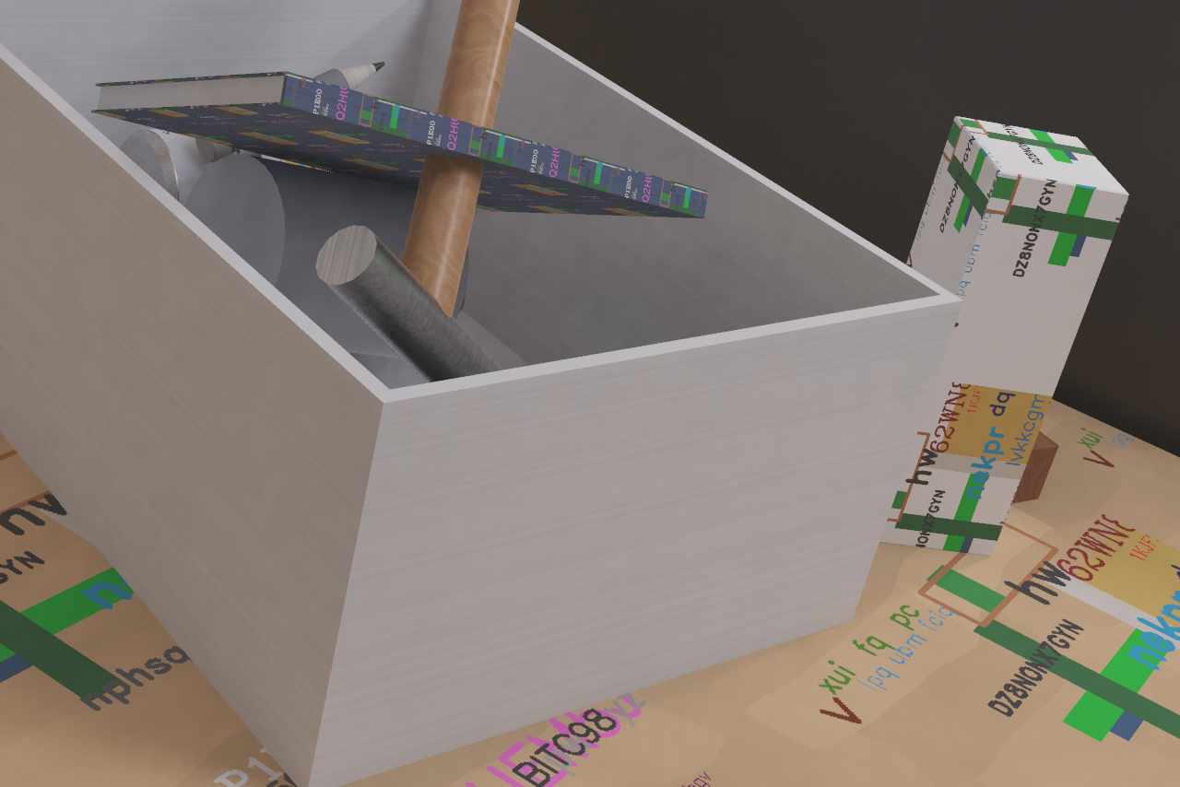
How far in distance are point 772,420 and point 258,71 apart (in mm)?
393

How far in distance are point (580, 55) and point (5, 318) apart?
1.801ft

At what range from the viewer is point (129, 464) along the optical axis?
0.782 metres

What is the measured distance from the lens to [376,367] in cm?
100.7

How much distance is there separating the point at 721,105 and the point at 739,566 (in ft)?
1.677

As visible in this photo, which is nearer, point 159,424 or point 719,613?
point 159,424

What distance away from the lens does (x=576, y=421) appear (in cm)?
69.9

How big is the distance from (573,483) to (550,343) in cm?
32.1

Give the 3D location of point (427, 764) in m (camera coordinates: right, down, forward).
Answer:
(-0.063, 0.144, 0.741)

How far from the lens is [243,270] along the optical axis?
694 millimetres

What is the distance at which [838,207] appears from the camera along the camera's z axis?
1.229m

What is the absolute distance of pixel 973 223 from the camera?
35.23 inches

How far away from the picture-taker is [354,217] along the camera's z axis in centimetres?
86.7

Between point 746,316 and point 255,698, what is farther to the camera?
point 746,316

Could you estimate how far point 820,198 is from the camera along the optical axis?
4.049 ft

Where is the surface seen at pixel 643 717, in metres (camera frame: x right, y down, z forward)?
(0.022, 0.135, 0.797)
